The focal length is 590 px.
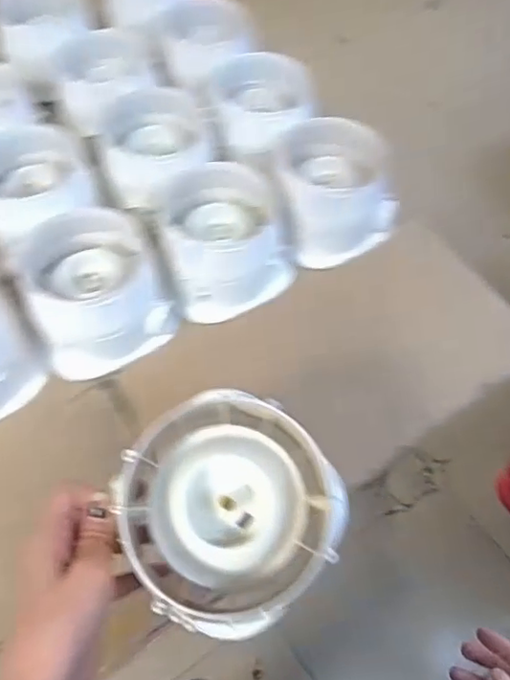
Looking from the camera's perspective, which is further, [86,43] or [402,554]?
[402,554]

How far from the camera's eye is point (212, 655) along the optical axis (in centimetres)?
126.1

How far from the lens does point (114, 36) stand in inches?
28.19

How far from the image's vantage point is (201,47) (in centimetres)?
77.5

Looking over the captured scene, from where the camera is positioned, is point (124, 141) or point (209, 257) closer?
point (209, 257)

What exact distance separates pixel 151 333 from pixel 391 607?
1005mm

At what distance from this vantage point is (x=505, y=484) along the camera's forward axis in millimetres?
1446

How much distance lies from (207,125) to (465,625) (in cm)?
116.5

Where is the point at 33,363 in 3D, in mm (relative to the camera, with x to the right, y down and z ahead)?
(-215, 22, 567)

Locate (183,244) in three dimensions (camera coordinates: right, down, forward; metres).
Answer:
(-0.071, -0.094, 0.573)

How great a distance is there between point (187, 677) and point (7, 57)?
118.8cm

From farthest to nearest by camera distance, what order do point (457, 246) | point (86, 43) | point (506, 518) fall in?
1. point (457, 246)
2. point (506, 518)
3. point (86, 43)

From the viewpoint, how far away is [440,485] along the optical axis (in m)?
1.46

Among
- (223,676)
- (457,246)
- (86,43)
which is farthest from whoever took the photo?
(457,246)

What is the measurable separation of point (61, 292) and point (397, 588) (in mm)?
1079

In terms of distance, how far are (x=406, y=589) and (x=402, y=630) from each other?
0.08 meters

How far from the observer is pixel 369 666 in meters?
1.25

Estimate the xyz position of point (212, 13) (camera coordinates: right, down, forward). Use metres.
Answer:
(-0.056, -0.431, 0.760)

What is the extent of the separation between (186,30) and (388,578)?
1.16 m

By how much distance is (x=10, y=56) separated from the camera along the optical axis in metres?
0.77

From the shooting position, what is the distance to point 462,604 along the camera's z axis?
1316 millimetres

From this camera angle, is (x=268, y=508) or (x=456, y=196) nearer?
(x=268, y=508)

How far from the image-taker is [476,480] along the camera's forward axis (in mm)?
1467
